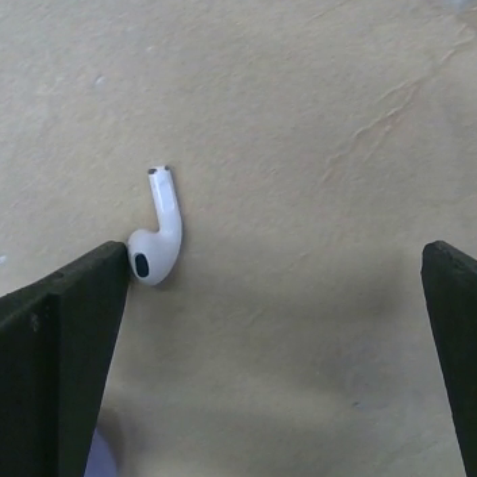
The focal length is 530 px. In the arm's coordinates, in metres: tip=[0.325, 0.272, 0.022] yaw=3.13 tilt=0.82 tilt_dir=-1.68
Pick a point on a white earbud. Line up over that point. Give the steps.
White earbud: pixel (154, 252)
Spot straight below the gripper: (272, 248)
Error right in the picture ≈ -0.034 m
Error up in the picture ≈ 0.000 m
Picture right, in the arm's axes = (cos(yaw), sin(yaw)) = (cos(3.13), sin(3.13)) = (-1.000, 0.012)
Picture up, in the arm's axes = (-sin(yaw), cos(yaw)) = (-0.012, -1.000)
Move = error right * picture right + error up * picture up = -0.034 * (-1.000, 0.012) + 0.000 * (-0.012, -1.000) = (0.034, 0.000) m
Goal = tip + move = (0.325, 0.272) + (0.034, 0.000) = (0.359, 0.272) m
Length of the move = sqrt(0.034^2 + 0.000^2) = 0.034 m
Already lined up (within 0.02 m)? 0.034 >= 0.02, so no
